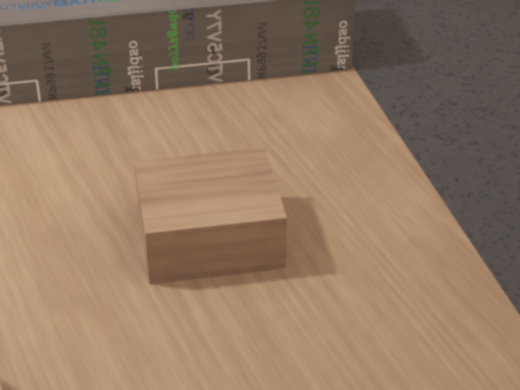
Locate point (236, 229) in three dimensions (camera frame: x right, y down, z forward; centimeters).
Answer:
(-0.8, 1.1, 37.8)

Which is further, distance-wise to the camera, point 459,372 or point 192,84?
point 192,84

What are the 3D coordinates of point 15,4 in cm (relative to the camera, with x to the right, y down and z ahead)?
(-9.8, -7.6, 46.3)

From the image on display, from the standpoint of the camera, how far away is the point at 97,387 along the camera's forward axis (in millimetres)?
349

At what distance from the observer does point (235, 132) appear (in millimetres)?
458

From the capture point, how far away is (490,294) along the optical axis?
1.252 ft

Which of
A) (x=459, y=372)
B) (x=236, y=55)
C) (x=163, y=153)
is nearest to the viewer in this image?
(x=459, y=372)

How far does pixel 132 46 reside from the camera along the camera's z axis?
1.533 feet

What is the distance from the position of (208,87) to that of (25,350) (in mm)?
163

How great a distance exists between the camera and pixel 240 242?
382mm

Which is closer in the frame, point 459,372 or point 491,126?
point 459,372

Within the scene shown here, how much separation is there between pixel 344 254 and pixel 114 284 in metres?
0.079

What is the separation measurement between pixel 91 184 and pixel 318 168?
3.35 inches

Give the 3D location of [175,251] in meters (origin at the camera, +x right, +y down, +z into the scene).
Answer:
(-0.028, 0.018, 0.379)

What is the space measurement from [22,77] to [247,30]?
0.093 metres

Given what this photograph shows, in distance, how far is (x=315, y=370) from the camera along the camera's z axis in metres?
0.354

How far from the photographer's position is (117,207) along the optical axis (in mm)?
419

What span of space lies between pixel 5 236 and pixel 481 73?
0.698 feet

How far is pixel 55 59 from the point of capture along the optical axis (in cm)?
46.4

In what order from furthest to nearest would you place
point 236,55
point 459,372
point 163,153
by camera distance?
point 236,55 → point 163,153 → point 459,372

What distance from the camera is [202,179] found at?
396mm

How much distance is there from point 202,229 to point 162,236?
1.3 centimetres

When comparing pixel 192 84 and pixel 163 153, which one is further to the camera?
pixel 192 84
